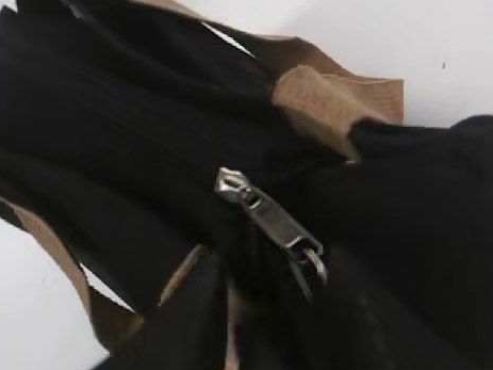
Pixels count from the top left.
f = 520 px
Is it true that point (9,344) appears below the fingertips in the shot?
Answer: yes
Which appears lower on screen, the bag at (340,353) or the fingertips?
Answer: the bag at (340,353)
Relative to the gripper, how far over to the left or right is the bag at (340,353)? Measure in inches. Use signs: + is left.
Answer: -0.5
